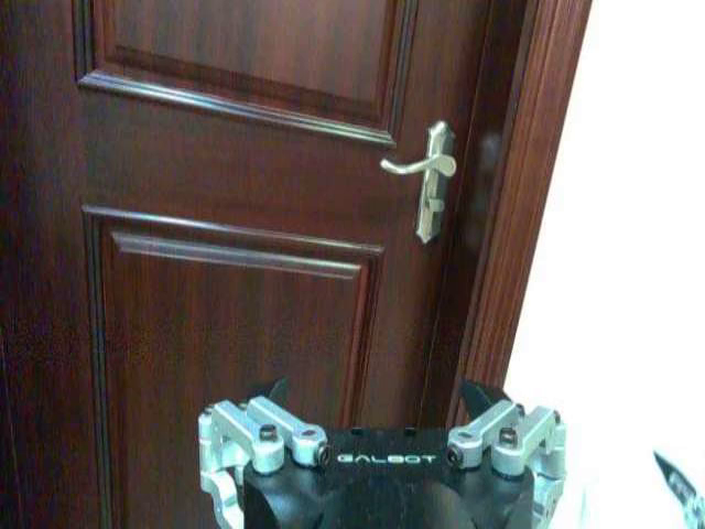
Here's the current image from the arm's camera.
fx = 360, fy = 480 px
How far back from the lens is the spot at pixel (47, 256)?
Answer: 54.5 centimetres
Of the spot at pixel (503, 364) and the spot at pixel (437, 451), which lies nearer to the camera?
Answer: The spot at pixel (437, 451)
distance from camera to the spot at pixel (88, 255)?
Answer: 55.6 centimetres
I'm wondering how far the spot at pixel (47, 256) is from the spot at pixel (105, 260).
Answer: 7.8 centimetres
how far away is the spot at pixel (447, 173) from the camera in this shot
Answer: 57.4 centimetres
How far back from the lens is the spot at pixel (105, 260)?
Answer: 56.1 centimetres
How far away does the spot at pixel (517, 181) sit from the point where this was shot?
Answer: 51.6 centimetres
